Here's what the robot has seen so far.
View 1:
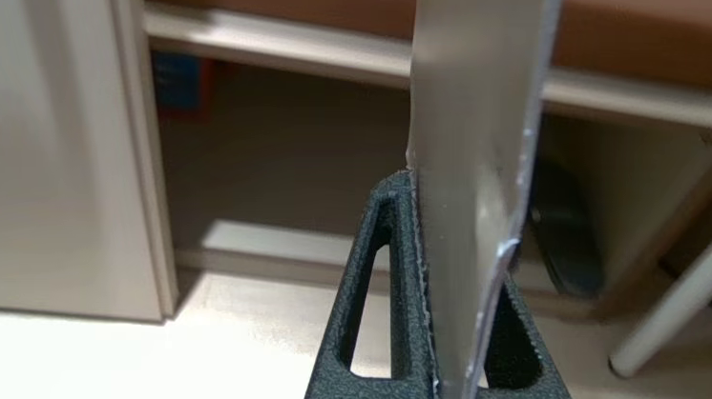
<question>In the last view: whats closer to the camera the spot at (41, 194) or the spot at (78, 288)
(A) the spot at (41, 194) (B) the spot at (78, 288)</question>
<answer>(A)</answer>
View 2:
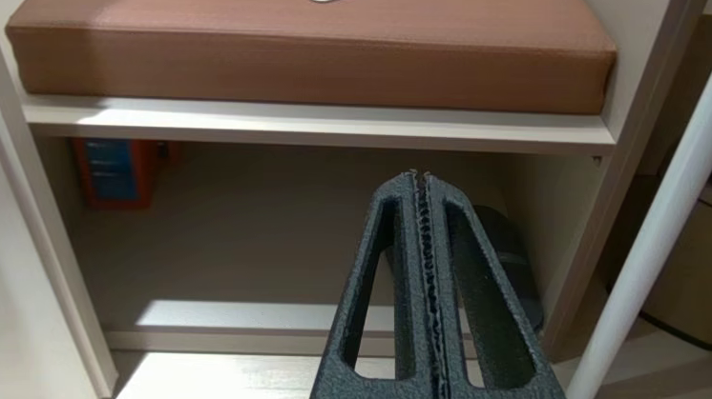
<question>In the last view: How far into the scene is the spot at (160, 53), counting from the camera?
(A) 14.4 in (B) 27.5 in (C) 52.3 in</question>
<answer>(B)</answer>
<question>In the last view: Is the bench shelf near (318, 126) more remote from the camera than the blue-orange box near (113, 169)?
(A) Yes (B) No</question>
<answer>(B)</answer>
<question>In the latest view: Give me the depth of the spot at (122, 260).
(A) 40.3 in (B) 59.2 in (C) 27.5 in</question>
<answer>(A)</answer>
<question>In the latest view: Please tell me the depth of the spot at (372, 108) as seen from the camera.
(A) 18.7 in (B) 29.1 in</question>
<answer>(B)</answer>
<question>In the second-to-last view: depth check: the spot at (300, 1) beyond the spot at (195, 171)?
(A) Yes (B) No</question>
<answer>(B)</answer>
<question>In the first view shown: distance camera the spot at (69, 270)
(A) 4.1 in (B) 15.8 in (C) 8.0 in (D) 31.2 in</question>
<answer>(D)</answer>
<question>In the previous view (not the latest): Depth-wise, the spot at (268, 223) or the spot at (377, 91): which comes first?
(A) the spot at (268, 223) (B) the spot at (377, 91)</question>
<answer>(A)</answer>
